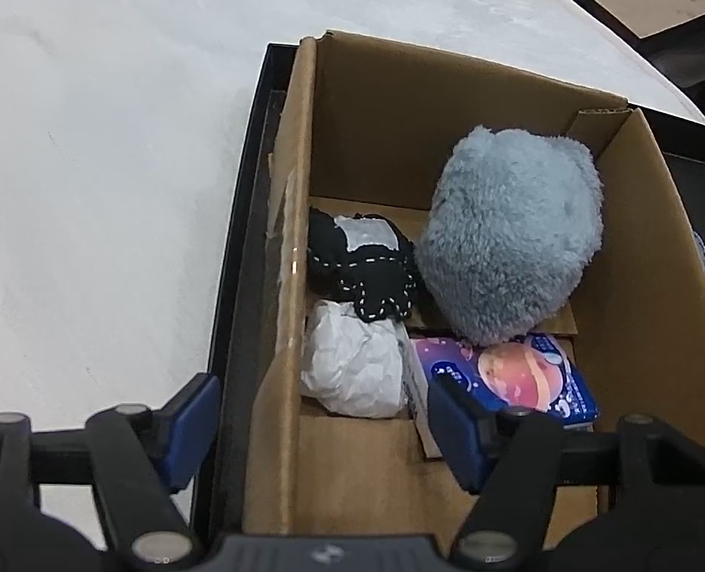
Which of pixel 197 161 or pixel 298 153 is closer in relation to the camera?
pixel 298 153

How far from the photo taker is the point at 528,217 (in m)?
0.192

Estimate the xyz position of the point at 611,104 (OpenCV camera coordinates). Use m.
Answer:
(0.117, -0.079, 0.221)

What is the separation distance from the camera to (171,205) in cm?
27.7

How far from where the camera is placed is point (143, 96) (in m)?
0.316

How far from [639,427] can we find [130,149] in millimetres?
289

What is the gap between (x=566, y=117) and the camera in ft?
0.748

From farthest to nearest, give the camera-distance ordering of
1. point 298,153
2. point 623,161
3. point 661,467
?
point 623,161
point 298,153
point 661,467

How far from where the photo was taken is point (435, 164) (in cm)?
25.2

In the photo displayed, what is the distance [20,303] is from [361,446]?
0.563 feet

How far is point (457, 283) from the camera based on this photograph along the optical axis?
8.10 inches

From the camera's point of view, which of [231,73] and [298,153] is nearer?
[298,153]

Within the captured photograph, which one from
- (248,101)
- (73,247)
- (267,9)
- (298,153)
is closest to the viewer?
(298,153)

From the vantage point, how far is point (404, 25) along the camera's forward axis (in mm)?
393

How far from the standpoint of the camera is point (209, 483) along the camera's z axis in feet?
0.656

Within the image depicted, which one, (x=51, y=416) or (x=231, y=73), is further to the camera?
(x=231, y=73)

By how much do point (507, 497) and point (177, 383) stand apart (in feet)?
0.606

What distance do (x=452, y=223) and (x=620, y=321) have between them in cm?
9.1

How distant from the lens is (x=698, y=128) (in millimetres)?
334

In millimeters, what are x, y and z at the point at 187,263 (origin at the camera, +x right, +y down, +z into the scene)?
(-79, -10, 261)

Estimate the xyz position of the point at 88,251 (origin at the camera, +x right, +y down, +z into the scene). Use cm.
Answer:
(-13.0, -1.6, 25.4)

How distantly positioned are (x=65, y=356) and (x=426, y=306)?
0.537 feet

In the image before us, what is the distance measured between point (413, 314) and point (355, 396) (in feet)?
0.174
